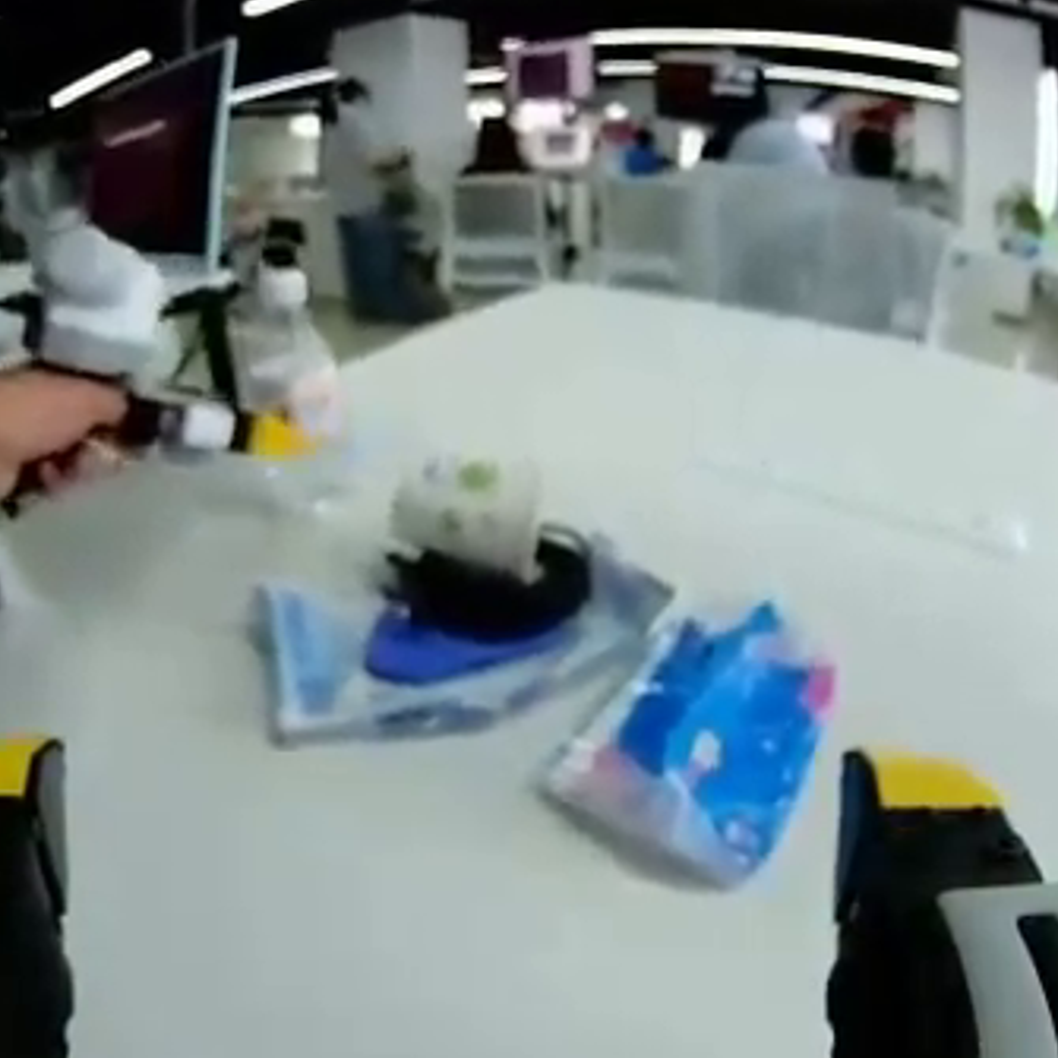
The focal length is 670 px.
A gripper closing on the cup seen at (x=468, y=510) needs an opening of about 5.6 centimetres.
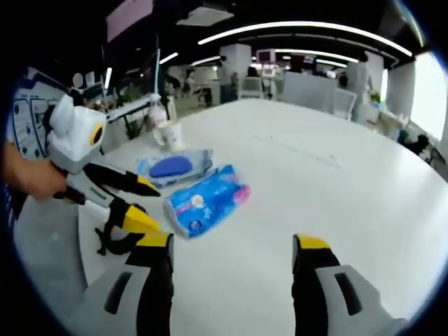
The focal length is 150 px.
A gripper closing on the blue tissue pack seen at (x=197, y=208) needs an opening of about 7.3 centimetres.
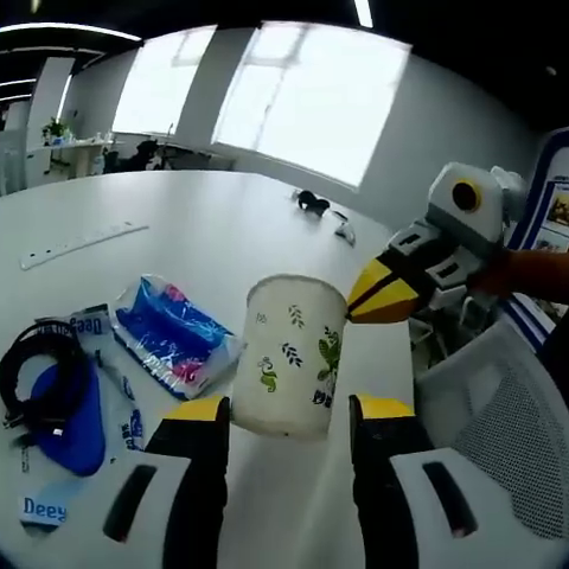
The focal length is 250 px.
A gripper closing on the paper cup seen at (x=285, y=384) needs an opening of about 4.9 centimetres.
